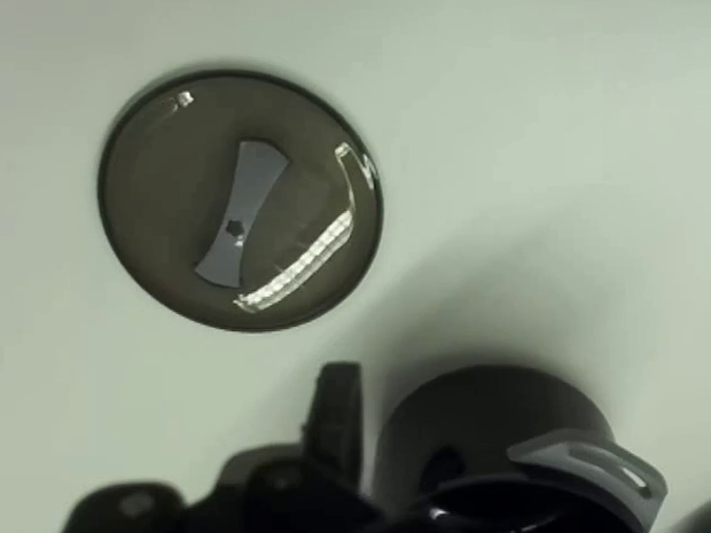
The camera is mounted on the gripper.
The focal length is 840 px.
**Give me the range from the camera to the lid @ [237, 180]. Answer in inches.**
13.0in or so.

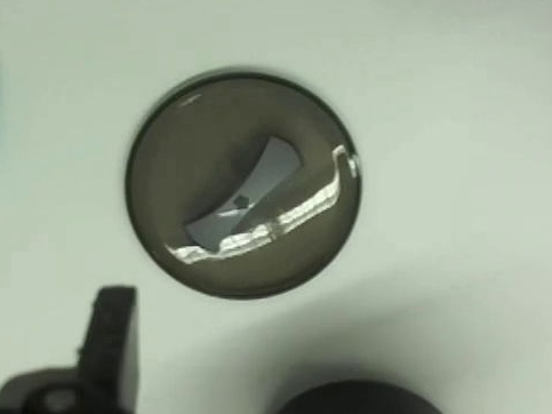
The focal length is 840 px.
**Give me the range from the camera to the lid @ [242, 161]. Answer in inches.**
15.8in or so.

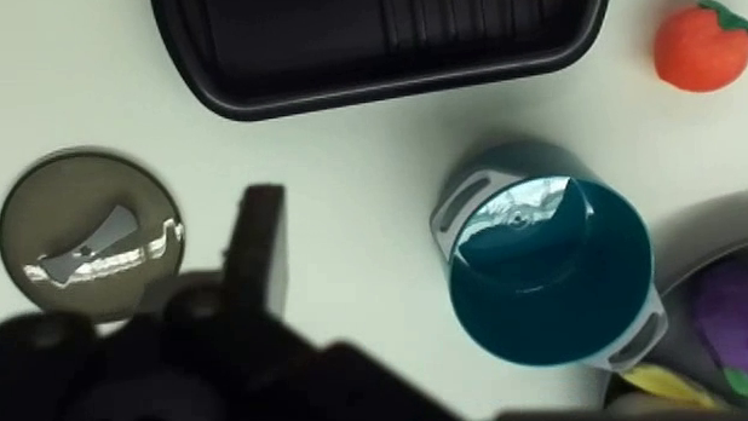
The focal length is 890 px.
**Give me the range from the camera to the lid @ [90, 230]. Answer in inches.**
21.6in or so.

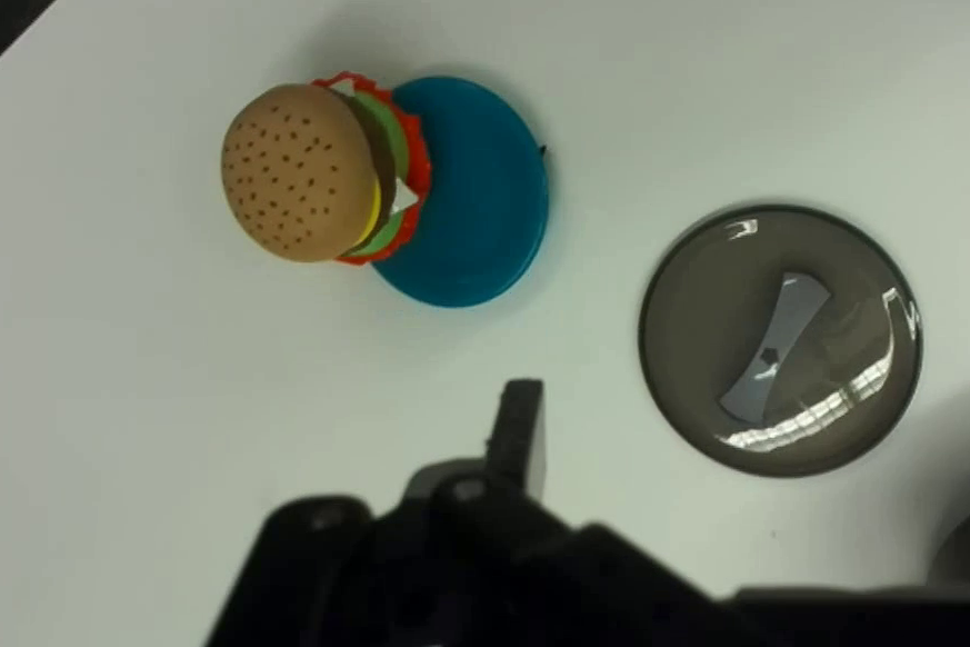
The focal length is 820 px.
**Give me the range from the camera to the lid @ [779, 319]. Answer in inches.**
13.1in or so.

